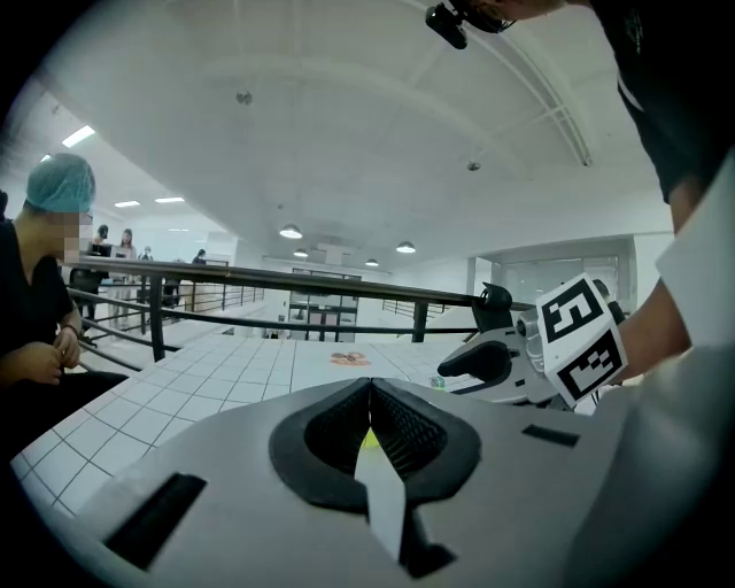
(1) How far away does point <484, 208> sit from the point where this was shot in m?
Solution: 3.51 m
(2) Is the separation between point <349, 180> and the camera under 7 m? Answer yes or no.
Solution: yes
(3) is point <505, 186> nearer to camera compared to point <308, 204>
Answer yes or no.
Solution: yes
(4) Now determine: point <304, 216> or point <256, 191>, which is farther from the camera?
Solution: point <304, 216>
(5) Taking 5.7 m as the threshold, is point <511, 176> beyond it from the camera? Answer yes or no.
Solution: no
